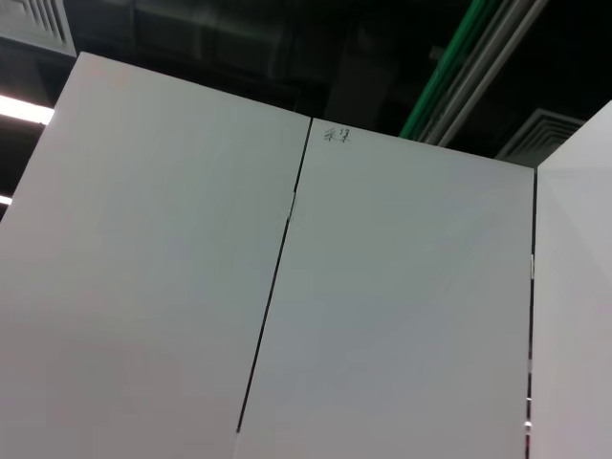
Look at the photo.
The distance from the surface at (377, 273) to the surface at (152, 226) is 33.1 cm.
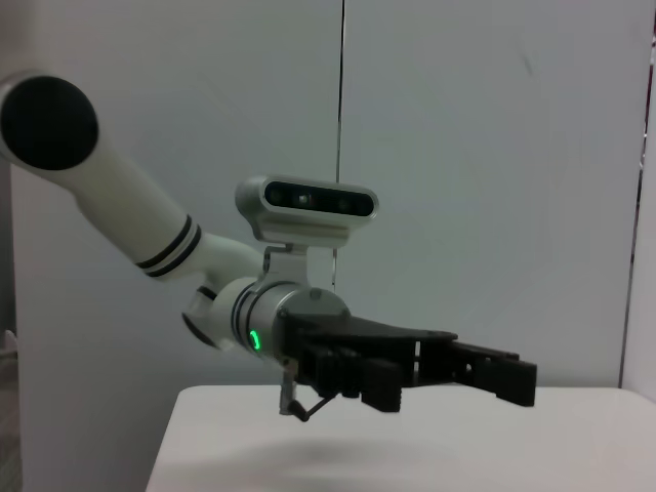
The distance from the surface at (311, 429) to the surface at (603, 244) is 45.9 cm.
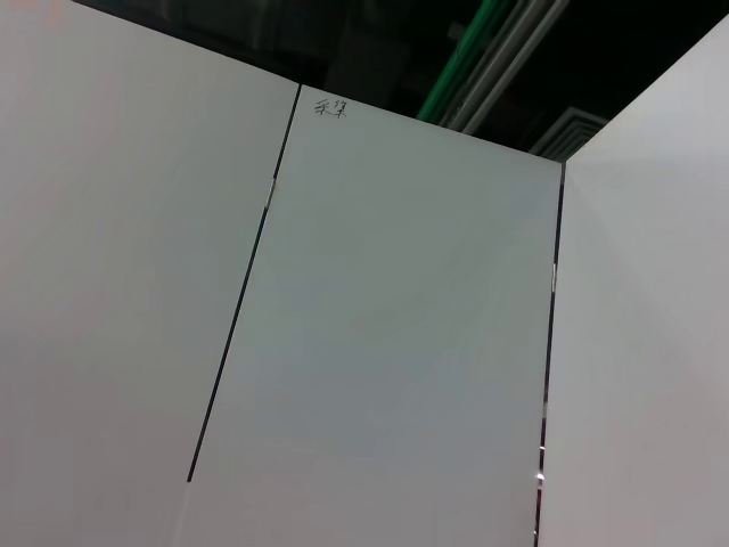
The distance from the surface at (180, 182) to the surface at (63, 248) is 14.8 cm.
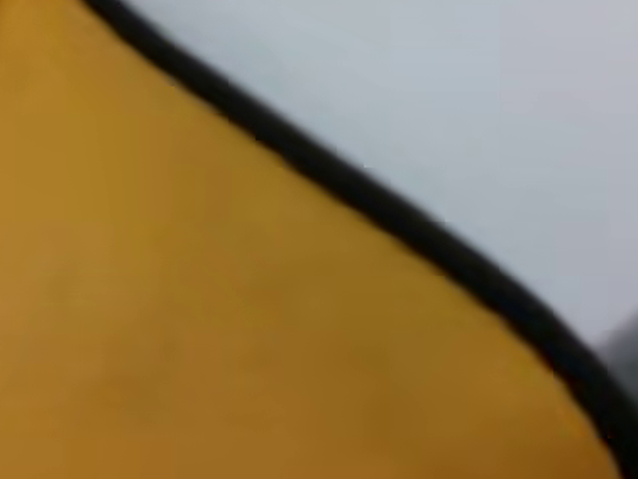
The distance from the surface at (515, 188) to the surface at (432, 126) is 2.4 cm.
